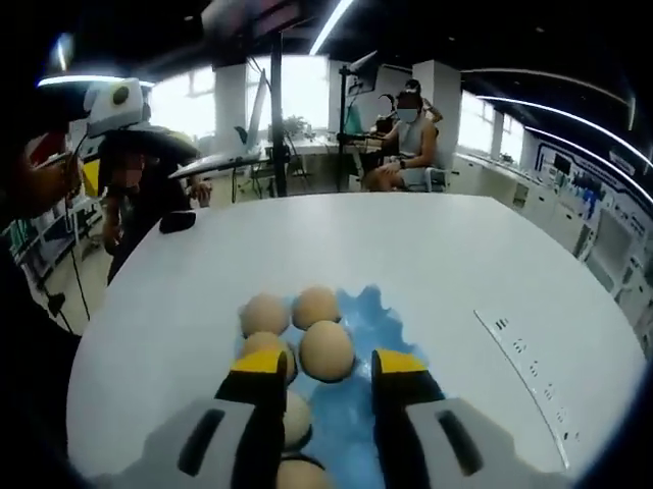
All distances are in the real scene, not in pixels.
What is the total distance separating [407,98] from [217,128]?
11.983 feet

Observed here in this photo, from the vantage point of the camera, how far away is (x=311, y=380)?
0.14 metres

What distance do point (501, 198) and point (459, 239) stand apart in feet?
10.40

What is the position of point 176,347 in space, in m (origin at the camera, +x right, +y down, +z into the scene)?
(-0.168, 0.106, 0.172)

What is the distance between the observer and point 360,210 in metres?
0.48

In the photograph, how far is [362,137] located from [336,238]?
1.51 meters

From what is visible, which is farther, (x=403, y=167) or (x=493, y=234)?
(x=403, y=167)

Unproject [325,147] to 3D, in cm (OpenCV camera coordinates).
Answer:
(-3.1, -96.2, 181.6)

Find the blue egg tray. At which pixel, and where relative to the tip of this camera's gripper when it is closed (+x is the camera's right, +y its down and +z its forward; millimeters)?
(384, 311), offset (43, 4, 74)

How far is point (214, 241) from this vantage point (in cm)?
35.9

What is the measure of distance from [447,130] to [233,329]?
4.59 meters

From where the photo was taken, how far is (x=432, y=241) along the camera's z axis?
375 millimetres

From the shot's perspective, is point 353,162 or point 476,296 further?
point 353,162

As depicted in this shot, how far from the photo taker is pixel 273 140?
0.64 meters

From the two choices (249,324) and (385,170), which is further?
(385,170)

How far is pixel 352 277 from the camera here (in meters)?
0.29

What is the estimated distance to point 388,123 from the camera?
2.19 metres

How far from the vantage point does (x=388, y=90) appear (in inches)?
143.20

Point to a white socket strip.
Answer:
(531, 383)
